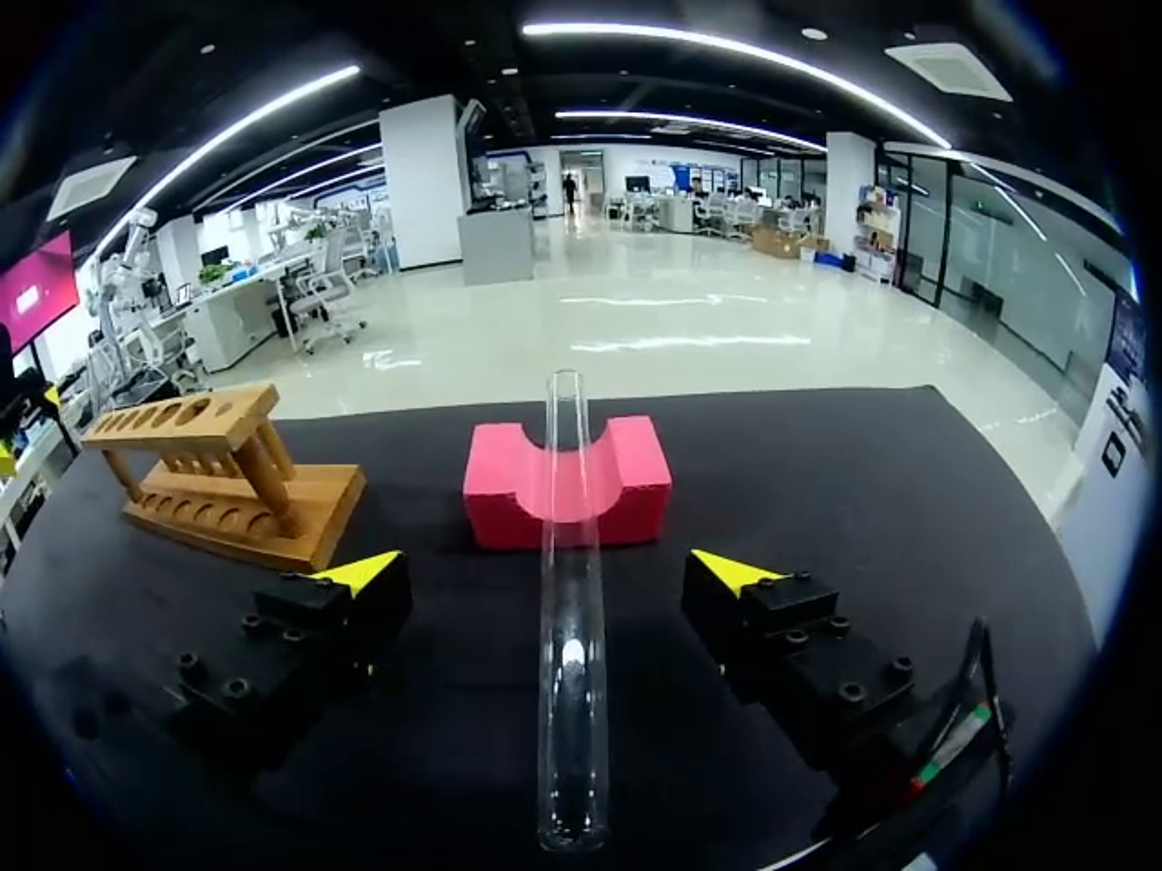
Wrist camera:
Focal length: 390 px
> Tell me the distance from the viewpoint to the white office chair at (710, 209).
Around 207.7 inches.
